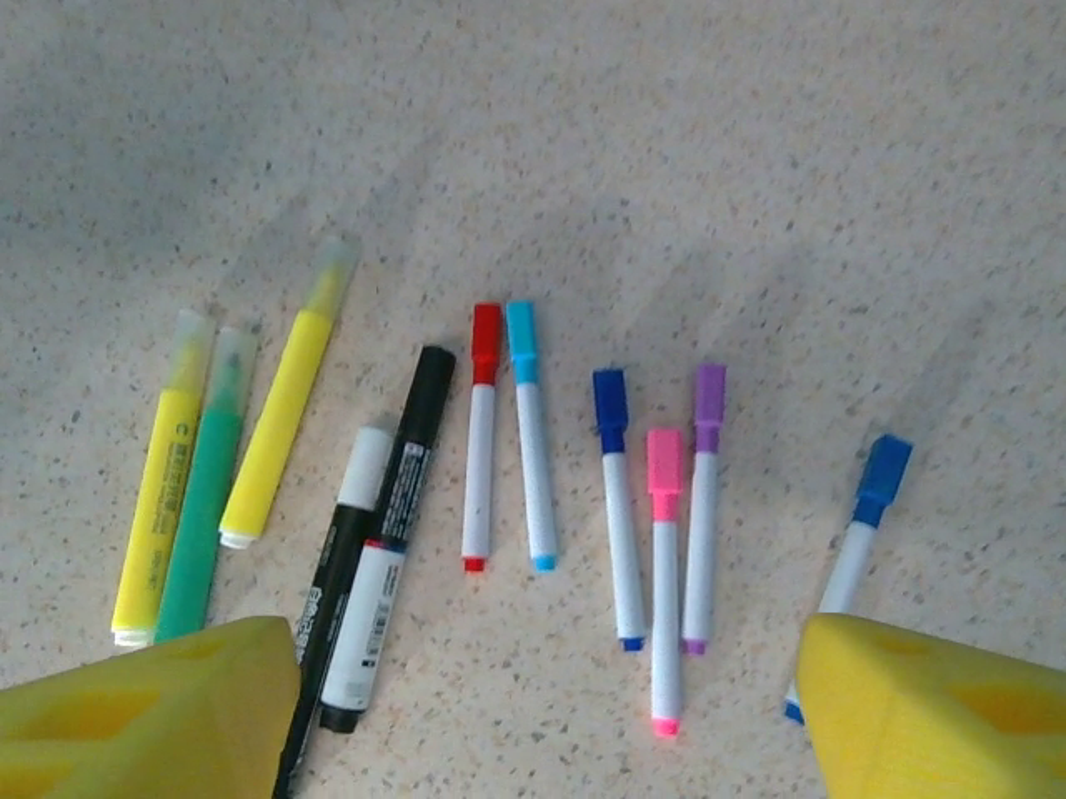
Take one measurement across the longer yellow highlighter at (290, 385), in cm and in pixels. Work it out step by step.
Actual span ≈ 13.6 cm
Endpoints: (233, 549), (341, 242)
Span in pixels = √((341 - 233)² + (549 - 242)²) = 325 px
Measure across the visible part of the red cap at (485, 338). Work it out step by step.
Actual span ≈ 3.3 cm
Endpoints: (483, 383), (488, 303)
Span in pixels = √((488 - 483)² + (383 - 303)²) = 80 px
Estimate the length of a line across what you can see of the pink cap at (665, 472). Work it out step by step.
Actual span ≈ 3.4 cm
Endpoints: (665, 428), (665, 520)
Span in pixels = 520 - 428 = 92 px
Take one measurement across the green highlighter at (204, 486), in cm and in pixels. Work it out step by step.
Actual span ≈ 1.6 cm
Endpoints: (187, 483), (228, 491)
Span in pixels = √((228 - 187)² + (491 - 483)²) = 42 px
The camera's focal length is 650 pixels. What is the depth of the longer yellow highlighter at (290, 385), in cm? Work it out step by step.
Distance = focal length · actual span / span in pixels = 650 · 13.6 / 325 = 27.2 cm
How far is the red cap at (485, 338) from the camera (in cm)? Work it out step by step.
Distance = focal length · actual span / span in pixels = 650 · 3.3 / 80 = 26.8 cm
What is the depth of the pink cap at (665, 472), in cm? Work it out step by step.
Distance = focal length · actual span / span in pixels = 650 · 3.4 / 92 = 24.0 cm
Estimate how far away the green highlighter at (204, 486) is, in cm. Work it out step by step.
Distance = focal length · actual span / span in pixels = 650 · 1.6 / 42 = 24.8 cm
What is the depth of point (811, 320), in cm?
26.7
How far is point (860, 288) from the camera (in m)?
0.269
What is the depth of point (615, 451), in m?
0.248
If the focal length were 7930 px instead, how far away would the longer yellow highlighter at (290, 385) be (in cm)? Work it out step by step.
Distance = focal length · actual span / span in pixels = 7930 · 13.6 / 325 = 331.8 cm
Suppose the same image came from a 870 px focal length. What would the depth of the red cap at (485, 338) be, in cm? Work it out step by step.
Distance = focal length · actual span / span in pixels = 870 · 3.3 / 80 = 35.9 cm
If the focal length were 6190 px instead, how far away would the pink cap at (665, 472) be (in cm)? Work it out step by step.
Distance = focal length · actual span / span in pixels = 6190 · 3.4 / 92 = 228.8 cm
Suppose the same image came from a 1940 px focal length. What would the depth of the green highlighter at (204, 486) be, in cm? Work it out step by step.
Distance = focal length · actual span / span in pixels = 1940 · 1.6 / 42 = 73.9 cm
